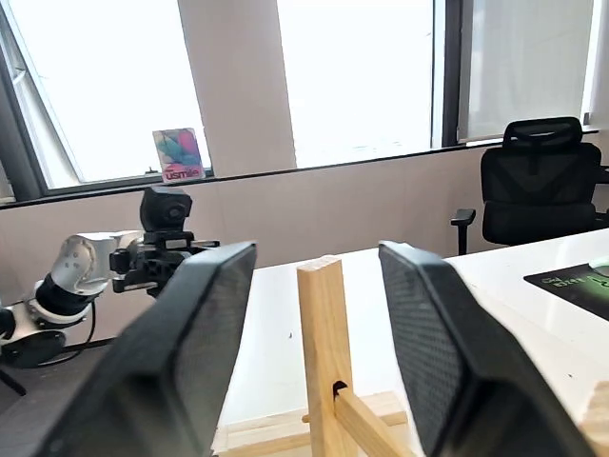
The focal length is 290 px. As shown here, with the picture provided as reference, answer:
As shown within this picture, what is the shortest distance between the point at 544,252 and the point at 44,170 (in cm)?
244.4

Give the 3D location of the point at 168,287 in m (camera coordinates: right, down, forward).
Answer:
(-0.035, 0.011, 0.071)

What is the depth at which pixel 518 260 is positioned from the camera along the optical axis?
29.22 inches

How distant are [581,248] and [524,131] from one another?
40.56 inches

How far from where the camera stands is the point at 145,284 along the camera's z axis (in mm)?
255

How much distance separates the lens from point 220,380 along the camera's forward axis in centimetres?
7.7

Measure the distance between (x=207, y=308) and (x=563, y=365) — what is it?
1.756ft

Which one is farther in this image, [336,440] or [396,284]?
[336,440]

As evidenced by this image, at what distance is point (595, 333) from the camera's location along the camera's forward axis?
460 millimetres

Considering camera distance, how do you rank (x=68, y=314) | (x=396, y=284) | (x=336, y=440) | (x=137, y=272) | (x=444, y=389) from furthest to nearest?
(x=68, y=314) > (x=137, y=272) > (x=336, y=440) > (x=396, y=284) > (x=444, y=389)

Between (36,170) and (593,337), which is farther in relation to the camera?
(36,170)

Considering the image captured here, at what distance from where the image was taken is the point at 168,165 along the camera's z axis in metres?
1.686

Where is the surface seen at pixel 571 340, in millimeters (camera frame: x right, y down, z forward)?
(411, 156, 452)

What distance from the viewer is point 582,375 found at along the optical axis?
0.384 m

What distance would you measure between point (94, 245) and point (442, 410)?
371 mm

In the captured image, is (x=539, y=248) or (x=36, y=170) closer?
(x=539, y=248)

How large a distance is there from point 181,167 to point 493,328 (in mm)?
1881

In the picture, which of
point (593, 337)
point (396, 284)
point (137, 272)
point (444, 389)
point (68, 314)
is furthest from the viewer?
point (593, 337)

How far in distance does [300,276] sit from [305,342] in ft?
0.164

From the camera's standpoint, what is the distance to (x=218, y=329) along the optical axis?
0.244ft

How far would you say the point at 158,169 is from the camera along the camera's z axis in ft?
6.055

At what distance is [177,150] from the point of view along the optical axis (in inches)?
66.03

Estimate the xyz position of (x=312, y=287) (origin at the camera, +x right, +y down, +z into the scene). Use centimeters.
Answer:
(0.2, 3.3, 21.0)
